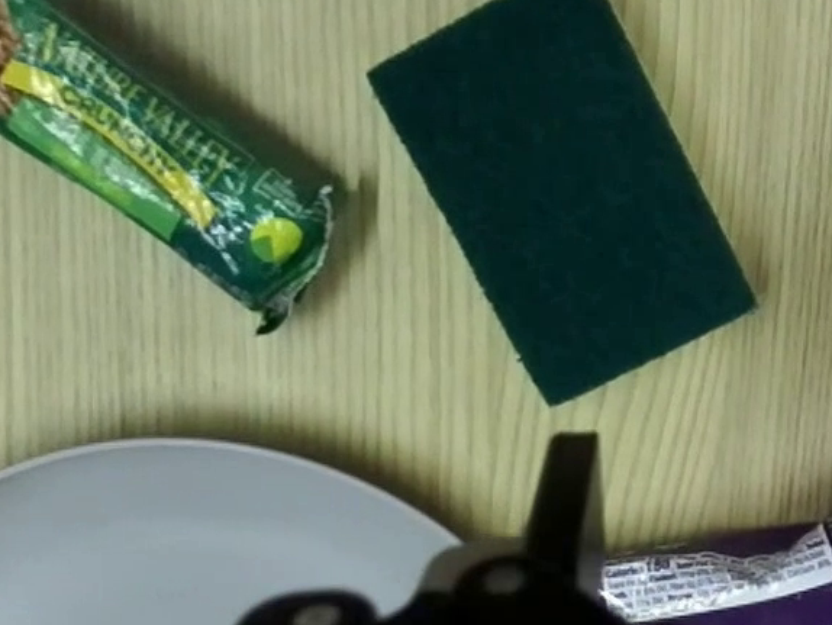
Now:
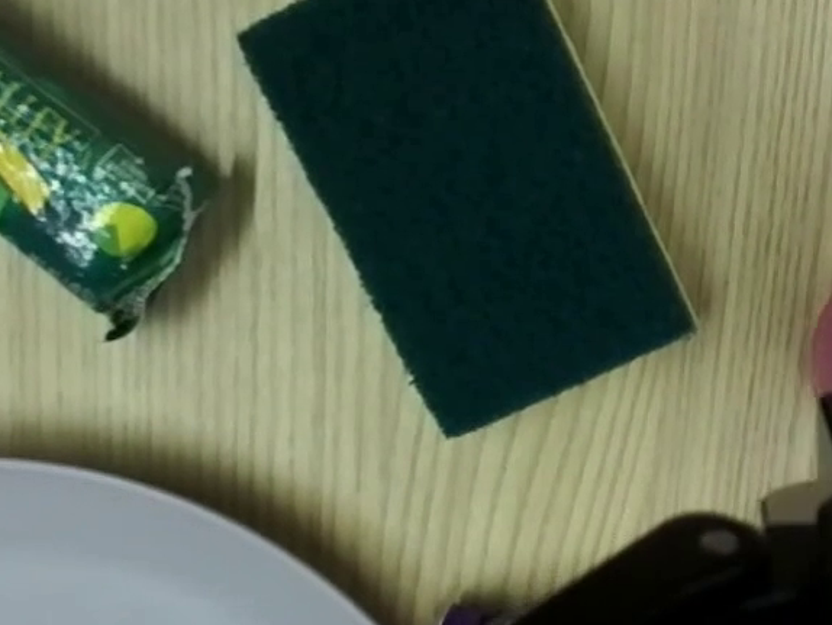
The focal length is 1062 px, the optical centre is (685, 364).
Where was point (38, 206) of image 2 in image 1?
[205, 223]
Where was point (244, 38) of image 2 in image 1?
[372, 74]
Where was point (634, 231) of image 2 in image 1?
[704, 223]
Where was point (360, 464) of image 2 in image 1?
[471, 431]
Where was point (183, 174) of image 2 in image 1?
[325, 191]
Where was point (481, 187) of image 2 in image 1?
[575, 192]
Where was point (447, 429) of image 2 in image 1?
[548, 399]
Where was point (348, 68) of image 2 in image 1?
[461, 96]
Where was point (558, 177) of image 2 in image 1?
[640, 181]
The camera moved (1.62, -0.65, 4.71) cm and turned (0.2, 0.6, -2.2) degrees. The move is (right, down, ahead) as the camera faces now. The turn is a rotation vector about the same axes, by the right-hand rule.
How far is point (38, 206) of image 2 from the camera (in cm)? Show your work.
In image 1: (205, 223)
Lens distortion: small
With the camera's turn undone = (205, 223) rotated by (-0.2, -0.6, 2.2) degrees = (198, 207)
Shift in x = 198 - 38 = 160 px
Pixels from centre = 198 - 685 = -487 px
Depth = (focal length * move right - pixels from centre * move ahead) / shift = (1062 * 1.62 - (-487) * 4.71) / 160 = (1720.44 - (-2293.77)) / 160 = 4014.21 / 160 = 25.1 cm
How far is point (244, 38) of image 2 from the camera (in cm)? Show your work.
In image 1: (372, 74)
Lens distortion: small
With the camera's turn undone = (372, 74) rotated by (-0.2, -0.6, 2.2) degrees = (372, 65)
Shift in x = 372 - 244 = 128 px
Pixels from centre = 372 - 685 = -313 px
Depth = (focal length * move right - pixels from centre * move ahead) / shift = (1062 * 1.62 - (-313) * 4.71) / 128 = (1720.44 - (-1474.23)) / 128 = 3194.67 / 128 = 25.0 cm
